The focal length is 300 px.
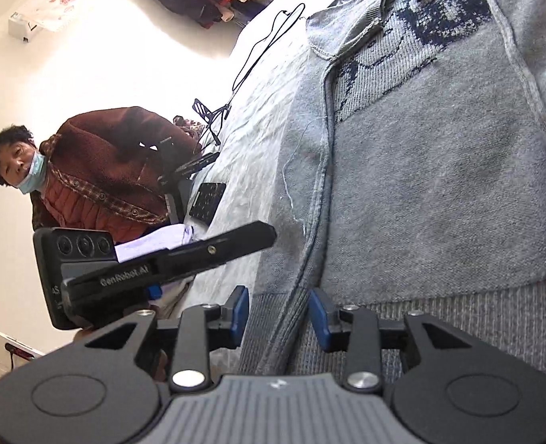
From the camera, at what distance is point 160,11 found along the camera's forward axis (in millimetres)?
2037

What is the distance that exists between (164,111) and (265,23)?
1135 millimetres

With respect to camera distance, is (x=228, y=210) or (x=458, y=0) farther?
(x=228, y=210)

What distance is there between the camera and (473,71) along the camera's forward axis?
0.133 m

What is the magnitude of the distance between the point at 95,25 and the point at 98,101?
783 mm

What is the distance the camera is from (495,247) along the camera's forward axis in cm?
9.8

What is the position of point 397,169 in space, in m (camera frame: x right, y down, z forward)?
(0.076, -0.032, 0.169)

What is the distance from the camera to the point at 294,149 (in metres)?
0.273

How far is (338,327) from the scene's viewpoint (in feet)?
0.305

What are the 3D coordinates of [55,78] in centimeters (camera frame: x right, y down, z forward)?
(-152.9, -100.3, 148.3)

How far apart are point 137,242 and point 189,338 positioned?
20.84 inches

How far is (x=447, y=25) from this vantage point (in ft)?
0.519

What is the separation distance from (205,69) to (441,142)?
249.3 centimetres

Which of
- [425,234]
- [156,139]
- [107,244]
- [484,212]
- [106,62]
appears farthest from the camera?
[106,62]

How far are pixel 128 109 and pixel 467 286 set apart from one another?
997 millimetres

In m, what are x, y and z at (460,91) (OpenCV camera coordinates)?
(0.112, -0.078, 0.139)

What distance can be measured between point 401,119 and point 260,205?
19.0 cm

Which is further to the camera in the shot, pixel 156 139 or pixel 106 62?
pixel 106 62

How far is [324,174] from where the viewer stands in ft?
0.745

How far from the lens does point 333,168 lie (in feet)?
0.756

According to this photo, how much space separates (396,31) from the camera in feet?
0.719

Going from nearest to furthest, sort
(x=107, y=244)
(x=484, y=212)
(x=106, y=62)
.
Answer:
(x=484, y=212) < (x=107, y=244) < (x=106, y=62)

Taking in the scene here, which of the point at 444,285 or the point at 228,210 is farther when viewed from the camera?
the point at 228,210
